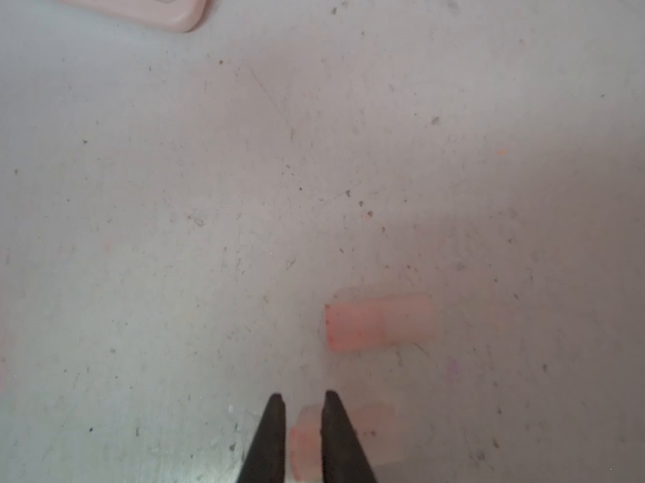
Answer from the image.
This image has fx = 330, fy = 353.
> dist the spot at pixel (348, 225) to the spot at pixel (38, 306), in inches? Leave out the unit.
5.3
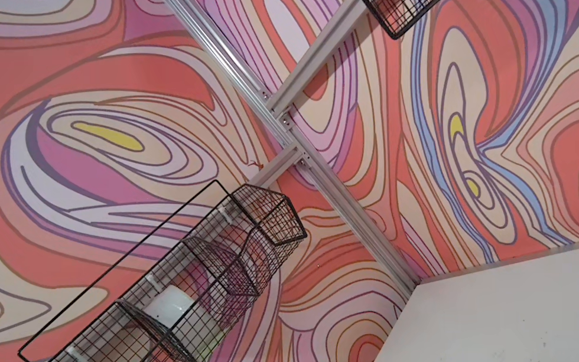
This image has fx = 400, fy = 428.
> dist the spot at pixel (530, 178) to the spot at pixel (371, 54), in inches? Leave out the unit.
12.1
